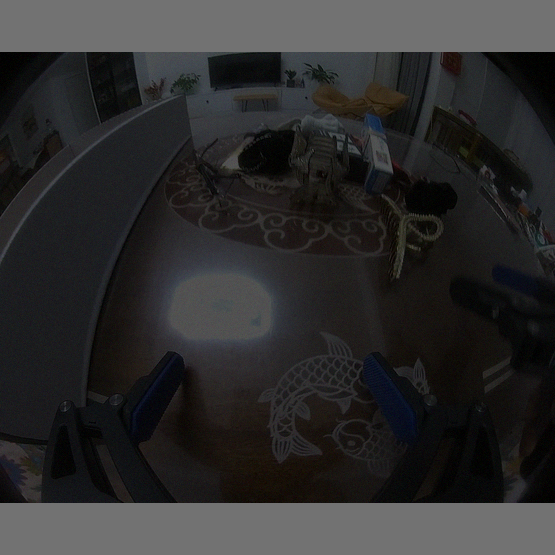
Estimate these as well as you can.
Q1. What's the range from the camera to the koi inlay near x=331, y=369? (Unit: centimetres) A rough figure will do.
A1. Maybe 11 centimeters.

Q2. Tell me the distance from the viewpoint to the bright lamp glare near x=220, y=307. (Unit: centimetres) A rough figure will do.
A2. About 13 centimeters from the camera.

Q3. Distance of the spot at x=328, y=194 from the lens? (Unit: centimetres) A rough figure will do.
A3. Maybe 17 centimeters.

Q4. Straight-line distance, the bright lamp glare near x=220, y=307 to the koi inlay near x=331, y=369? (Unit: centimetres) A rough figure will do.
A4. I get 8 centimeters.

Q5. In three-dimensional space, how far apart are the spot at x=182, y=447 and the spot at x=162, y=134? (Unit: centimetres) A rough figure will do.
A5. Just about 33 centimeters.

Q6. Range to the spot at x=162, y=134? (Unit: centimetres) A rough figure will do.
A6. 20 centimeters, roughly.

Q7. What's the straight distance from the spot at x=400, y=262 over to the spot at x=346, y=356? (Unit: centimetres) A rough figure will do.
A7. ~8 centimeters

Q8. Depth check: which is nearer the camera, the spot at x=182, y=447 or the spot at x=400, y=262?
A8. Pretty sure it's the spot at x=182, y=447.

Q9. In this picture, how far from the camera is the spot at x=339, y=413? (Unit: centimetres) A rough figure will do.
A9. The camera is 10 centimeters from the spot at x=339, y=413.

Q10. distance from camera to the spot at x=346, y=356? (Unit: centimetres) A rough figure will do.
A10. Estimated at 12 centimeters.

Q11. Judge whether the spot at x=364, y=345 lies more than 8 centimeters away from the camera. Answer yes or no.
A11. yes

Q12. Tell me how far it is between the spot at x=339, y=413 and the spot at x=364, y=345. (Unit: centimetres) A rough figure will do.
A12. roughly 4 centimeters

